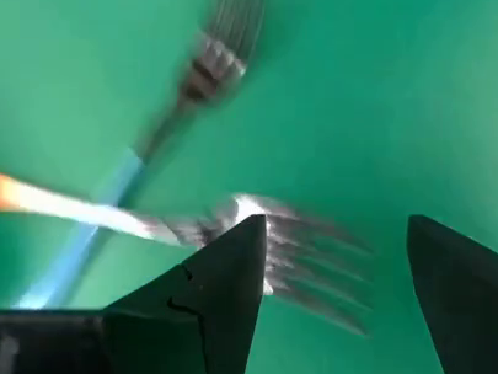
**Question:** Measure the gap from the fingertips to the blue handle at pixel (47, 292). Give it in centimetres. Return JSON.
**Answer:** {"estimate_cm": 12}

